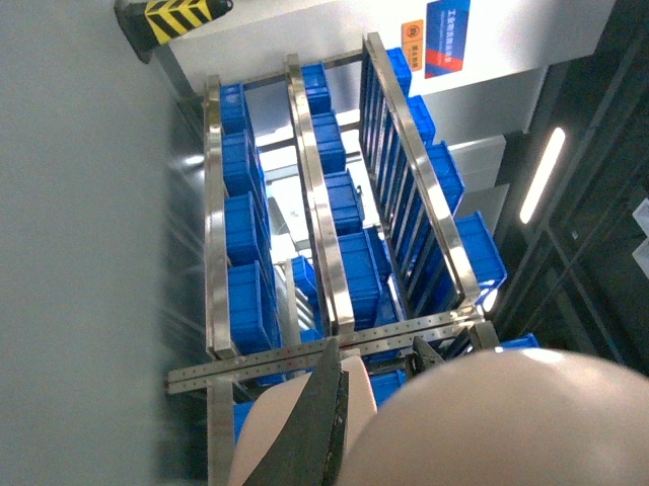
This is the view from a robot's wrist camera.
camera depth of the spot at pixel column 297, row 418 (millimeters): 81
viewer distance to the spot at pixel column 383, row 470 (millimeters): 67
farther one between the spot at pixel column 510, row 389 and the spot at pixel column 253, row 310: spot at pixel column 253, row 310
